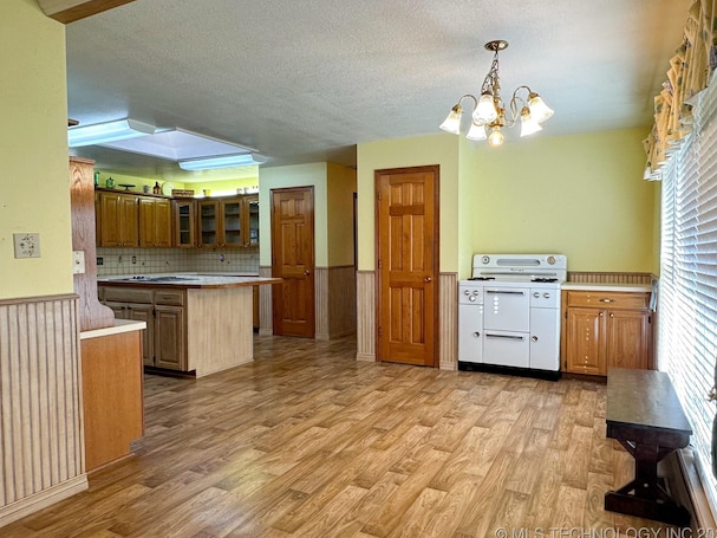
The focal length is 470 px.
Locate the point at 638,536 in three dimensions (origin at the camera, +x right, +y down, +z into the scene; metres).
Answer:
(1.20, 1.14, 2.03)

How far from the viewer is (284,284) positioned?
6760mm

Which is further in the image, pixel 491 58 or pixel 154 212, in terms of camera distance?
pixel 154 212

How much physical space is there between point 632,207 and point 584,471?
3006mm

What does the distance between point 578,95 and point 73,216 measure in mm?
3494

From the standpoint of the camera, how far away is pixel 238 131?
464 cm

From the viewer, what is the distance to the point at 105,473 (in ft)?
8.55

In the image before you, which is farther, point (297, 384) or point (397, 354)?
point (397, 354)

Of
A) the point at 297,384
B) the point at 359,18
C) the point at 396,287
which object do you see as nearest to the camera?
the point at 359,18

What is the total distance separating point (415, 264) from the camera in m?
4.95

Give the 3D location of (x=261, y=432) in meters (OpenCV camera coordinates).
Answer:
(-0.65, 1.09, 3.18)

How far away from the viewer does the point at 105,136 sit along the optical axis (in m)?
4.47

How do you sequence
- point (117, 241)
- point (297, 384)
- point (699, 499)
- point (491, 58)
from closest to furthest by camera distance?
point (699, 499), point (491, 58), point (297, 384), point (117, 241)

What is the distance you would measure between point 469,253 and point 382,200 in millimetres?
1127

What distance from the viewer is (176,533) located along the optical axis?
2.04 metres

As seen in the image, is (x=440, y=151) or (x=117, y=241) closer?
(x=440, y=151)

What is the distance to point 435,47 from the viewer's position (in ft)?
8.80

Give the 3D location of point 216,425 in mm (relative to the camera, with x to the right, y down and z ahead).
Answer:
(-993, 1092, 3320)

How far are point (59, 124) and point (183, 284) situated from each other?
7.79 feet

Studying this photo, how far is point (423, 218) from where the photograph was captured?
4.88 metres

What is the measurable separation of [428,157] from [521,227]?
1.29m

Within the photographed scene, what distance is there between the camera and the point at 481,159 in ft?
17.2

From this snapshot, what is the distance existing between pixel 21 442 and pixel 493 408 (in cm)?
297
